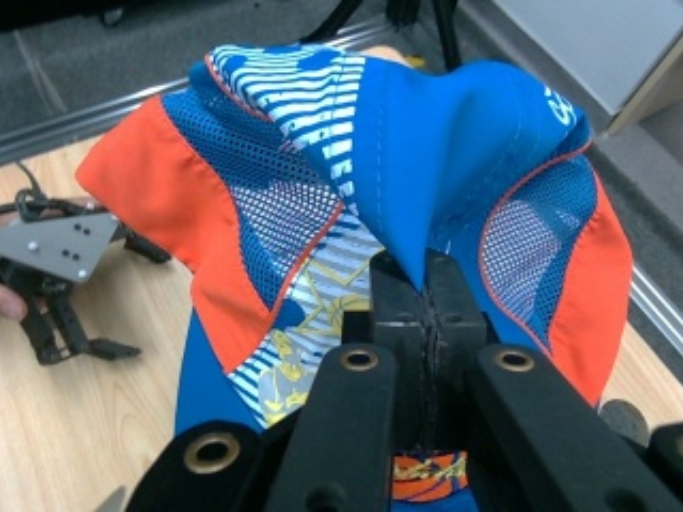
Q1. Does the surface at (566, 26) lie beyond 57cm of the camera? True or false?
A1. true

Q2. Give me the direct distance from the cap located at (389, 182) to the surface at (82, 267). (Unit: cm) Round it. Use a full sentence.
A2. The distance from the cap located at (389, 182) to the surface at (82, 267) is 32cm.

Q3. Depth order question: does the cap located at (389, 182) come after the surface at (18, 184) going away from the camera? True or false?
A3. false

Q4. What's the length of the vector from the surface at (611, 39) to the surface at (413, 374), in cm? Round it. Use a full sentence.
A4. The distance of the surface at (611, 39) from the surface at (413, 374) is about 153cm.

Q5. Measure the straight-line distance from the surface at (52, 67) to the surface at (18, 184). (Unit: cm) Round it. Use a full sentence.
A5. Going straight from the surface at (52, 67) to the surface at (18, 184) covers 112cm.

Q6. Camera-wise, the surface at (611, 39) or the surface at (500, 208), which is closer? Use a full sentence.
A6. Looking at the surface at (611, 39) and the surface at (500, 208), the camera sits closer to the surface at (500, 208).

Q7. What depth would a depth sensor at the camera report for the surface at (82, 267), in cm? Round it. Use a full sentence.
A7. The surface at (82, 267) is at a depth of 34cm.

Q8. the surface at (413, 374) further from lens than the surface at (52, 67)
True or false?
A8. false

